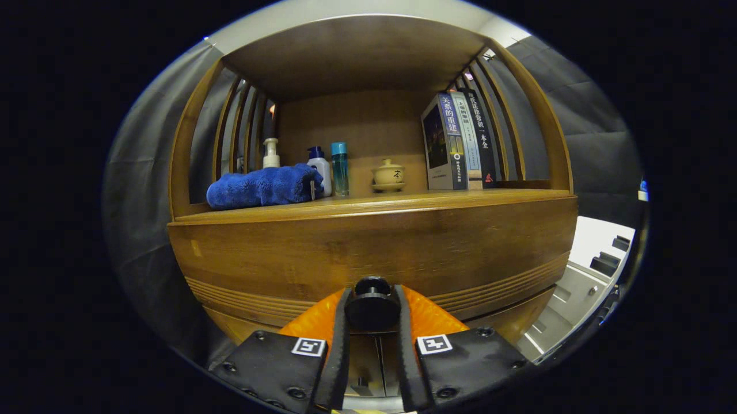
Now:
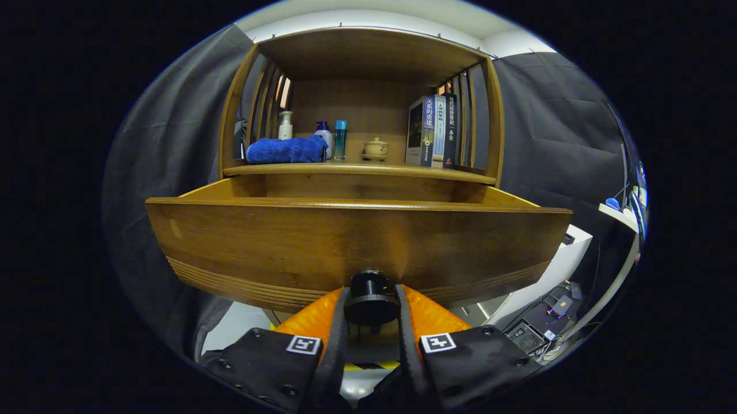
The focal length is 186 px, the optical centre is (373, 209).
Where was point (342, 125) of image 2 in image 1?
[339, 149]
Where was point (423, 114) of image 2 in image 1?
[442, 117]
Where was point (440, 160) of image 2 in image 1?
[477, 177]
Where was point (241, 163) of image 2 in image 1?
[202, 208]
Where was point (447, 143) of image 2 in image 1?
[482, 152]
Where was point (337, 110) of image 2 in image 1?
[334, 132]
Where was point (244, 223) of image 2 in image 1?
moved
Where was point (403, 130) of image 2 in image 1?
[420, 147]
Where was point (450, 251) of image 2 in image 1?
moved
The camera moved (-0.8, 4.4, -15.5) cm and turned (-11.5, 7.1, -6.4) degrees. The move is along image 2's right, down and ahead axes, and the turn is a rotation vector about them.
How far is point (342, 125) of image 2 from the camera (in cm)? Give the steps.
Match in image 1: (339, 149)
Lens distortion: too large to triangulate
Estimated depth ≈ 52.8 cm
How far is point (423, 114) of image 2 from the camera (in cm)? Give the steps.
Match in image 1: (442, 117)
Lens distortion: too large to triangulate
Estimated depth ≈ 44.3 cm
